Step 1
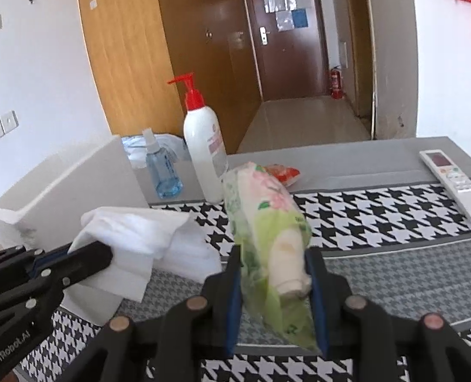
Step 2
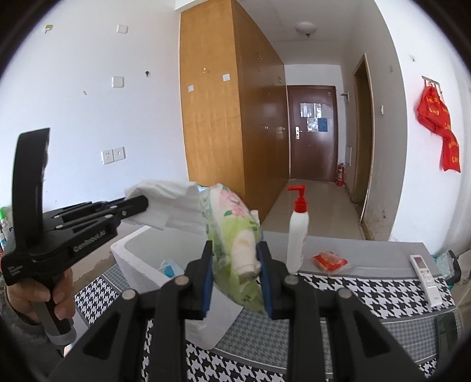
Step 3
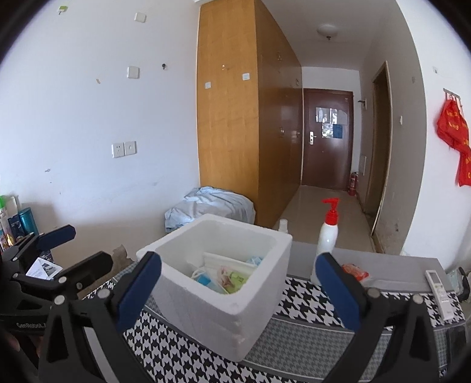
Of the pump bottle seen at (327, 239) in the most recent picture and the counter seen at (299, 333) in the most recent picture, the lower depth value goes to the counter.
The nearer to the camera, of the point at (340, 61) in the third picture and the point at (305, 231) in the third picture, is the point at (305, 231) in the third picture.
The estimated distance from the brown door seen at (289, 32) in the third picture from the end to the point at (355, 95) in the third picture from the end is 56.9 inches.
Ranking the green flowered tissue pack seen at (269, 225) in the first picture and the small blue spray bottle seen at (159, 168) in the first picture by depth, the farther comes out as the small blue spray bottle.
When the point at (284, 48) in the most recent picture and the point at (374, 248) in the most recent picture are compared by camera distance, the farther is the point at (284, 48) in the most recent picture.
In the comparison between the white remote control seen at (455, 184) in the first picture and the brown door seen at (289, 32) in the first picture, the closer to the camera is the white remote control.
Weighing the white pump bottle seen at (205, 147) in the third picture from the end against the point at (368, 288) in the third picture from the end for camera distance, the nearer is the point at (368, 288) in the third picture from the end.
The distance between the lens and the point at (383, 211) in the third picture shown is 60.4 inches.
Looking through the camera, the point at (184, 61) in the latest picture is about 50.6 inches away.
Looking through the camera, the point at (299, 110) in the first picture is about 121.8 inches away.
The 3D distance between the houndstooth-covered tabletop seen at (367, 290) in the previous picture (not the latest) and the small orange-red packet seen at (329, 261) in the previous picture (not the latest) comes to 4.9 inches.
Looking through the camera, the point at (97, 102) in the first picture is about 58.6 inches away.
